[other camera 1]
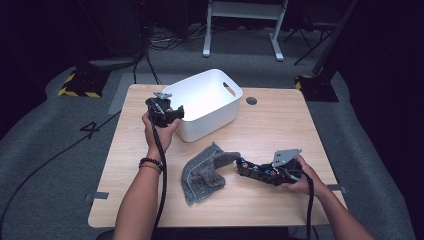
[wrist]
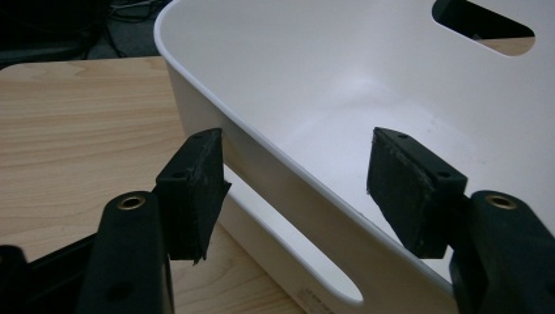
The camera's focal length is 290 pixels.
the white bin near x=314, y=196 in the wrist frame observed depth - 9.2 centimetres
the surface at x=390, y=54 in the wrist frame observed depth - 30.8 centimetres
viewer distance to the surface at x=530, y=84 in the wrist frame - 25.9 centimetres
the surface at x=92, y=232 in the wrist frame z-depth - 20.7 centimetres
